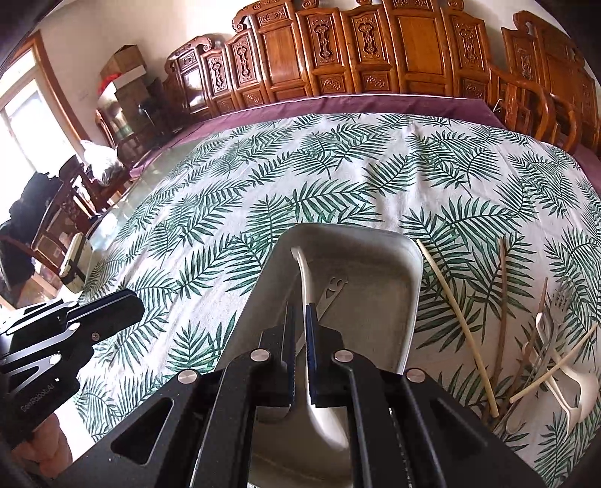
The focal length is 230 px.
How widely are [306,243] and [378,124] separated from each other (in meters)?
0.351

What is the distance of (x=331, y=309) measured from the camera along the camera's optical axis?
7.99 inches

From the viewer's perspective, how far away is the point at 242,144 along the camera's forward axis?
497 millimetres

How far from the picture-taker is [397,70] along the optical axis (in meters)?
0.732

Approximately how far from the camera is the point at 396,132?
36.7 cm

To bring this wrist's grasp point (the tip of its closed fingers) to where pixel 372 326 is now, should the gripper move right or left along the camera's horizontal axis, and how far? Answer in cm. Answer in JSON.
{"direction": "right", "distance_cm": 6.1}

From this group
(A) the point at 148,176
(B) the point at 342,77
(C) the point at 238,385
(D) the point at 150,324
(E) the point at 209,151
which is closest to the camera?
(C) the point at 238,385

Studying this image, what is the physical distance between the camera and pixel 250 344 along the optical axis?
17.3 cm

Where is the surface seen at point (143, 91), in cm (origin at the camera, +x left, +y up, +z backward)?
(122.6, 127.4, -116.5)

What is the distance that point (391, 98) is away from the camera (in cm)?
74.8

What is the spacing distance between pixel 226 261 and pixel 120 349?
0.706 ft

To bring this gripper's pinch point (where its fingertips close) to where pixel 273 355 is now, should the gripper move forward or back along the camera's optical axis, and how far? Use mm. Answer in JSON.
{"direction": "back", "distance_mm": 47}

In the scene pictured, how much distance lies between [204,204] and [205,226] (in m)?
0.058

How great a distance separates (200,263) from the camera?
0.290 meters

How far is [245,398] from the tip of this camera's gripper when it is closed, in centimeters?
7.3

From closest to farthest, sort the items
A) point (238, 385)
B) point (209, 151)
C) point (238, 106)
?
point (238, 385), point (209, 151), point (238, 106)

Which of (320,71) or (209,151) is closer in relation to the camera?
(209,151)

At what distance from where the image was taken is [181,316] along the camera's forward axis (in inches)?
9.68

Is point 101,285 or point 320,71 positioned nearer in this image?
point 101,285

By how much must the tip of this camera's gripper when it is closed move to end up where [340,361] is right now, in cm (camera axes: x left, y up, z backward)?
(-1.4, -0.2, 5.4)

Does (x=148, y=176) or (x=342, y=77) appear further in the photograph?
(x=342, y=77)

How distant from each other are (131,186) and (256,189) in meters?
0.612

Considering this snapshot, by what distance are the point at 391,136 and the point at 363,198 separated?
191 millimetres

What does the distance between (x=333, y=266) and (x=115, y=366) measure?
329mm

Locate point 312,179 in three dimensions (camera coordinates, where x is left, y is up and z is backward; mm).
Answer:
(-20, 111, -332)

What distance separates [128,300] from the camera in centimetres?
11.0

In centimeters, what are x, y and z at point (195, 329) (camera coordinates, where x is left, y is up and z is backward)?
(11.7, -8.5, -23.1)
